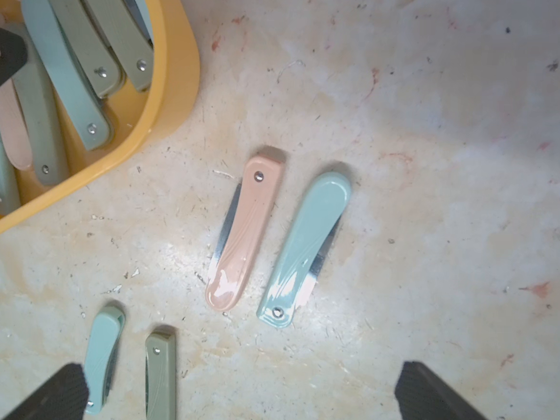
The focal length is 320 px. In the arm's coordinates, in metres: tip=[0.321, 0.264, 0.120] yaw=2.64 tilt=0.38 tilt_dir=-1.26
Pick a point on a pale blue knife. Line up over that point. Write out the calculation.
Pale blue knife: at (304, 244)
Spot straight below the gripper: (294, 244)
Error right in the image ≈ 0.006 m
Error up in the image ≈ 0.001 m
Image right, in the arm's axes = (cos(yaw), sin(yaw)) = (cos(2.64), sin(2.64)) = (-0.877, 0.481)
Image up, in the arm's axes = (-sin(yaw), cos(yaw)) = (-0.481, -0.877)
Move = error right · image right + error up · image up = 0.006 · (-0.877, 0.481) + 0.001 · (-0.481, -0.877) = (-0.006, 0.002) m
New position = tip + move = (0.321, 0.264) + (-0.006, 0.002) = (0.315, 0.266) m
Distance to move = √((-0.006)² + 0.002²) = 0.006 m
Lined up before the move (within 0.02 m)? 0.006 < 0.02, so yes
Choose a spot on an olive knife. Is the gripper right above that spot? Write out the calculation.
Olive knife: at (161, 390)
Spot straight below the gripper: (294, 244)
Error right in the image ≈ -0.094 m
Error up in the image ≈ -0.117 m
Image right, in the arm's axes = (cos(yaw), sin(yaw)) = (cos(2.64), sin(2.64)) = (-0.877, 0.481)
Image up, in the arm's axes = (-sin(yaw), cos(yaw)) = (-0.481, -0.877)
Move = error right · image right + error up · image up = -0.094 · (-0.877, 0.481) + (-0.117) · (-0.481, -0.877) = (0.139, 0.057) m
New position = tip + move = (0.321, 0.264) + (0.139, 0.057) = (0.460, 0.321) m
Distance to move = √(0.139² + 0.057²) = 0.150 m
Lined up (within 0.02 m)? 0.150 ≥ 0.02, so no
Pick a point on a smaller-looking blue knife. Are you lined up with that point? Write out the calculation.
Smaller-looking blue knife: at (103, 355)
Spot straight below the gripper: (294, 244)
Error right in the image ≈ -0.142 m
Error up in the image ≈ -0.098 m
Image right, in the arm's axes = (cos(yaw), sin(yaw)) = (cos(2.64), sin(2.64)) = (-0.877, 0.481)
Image up, in the arm's axes = (-sin(yaw), cos(yaw)) = (-0.481, -0.877)
Move = error right · image right + error up · image up = -0.142 · (-0.877, 0.481) + (-0.098) · (-0.481, -0.877) = (0.172, 0.018) m
New position = tip + move = (0.321, 0.264) + (0.172, 0.018) = (0.493, 0.282) m
Distance to move = √(0.172² + 0.018²) = 0.173 m
Lined up (within 0.02 m)? 0.173 ≥ 0.02, so no
